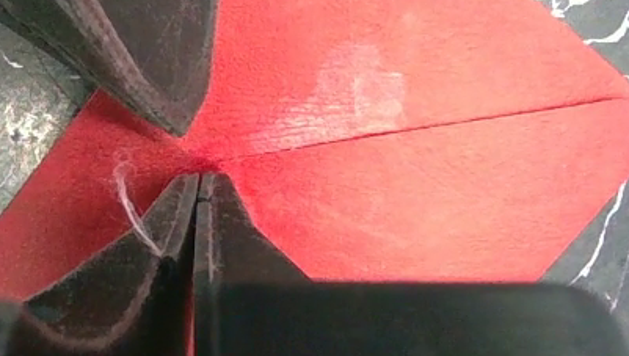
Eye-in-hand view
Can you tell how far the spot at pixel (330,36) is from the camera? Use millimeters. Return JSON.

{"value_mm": 148}

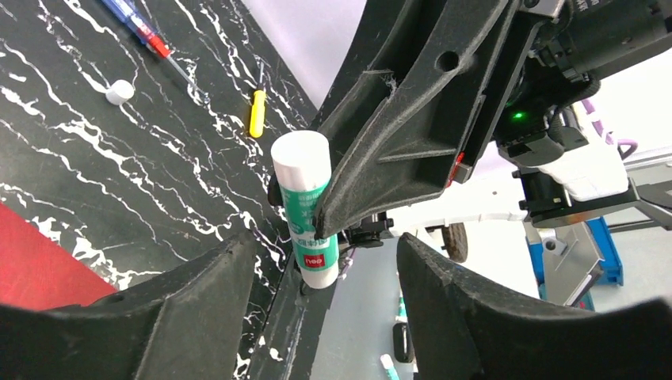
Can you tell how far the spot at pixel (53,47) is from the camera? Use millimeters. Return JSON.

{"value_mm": 332}

